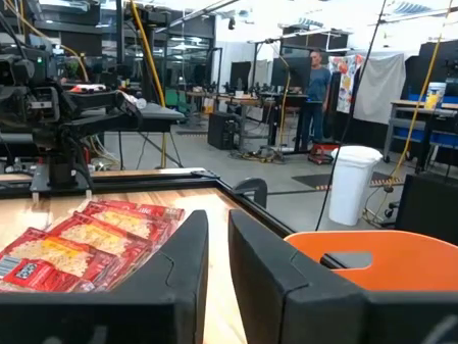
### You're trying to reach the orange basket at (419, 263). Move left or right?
right

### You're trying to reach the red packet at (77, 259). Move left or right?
left

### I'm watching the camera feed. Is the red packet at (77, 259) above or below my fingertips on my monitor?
below

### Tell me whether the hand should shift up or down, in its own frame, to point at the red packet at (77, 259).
down

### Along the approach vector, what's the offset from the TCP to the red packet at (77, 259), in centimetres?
25.2 cm

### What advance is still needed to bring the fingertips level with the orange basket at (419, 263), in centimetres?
18.7 cm

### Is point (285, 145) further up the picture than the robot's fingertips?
yes

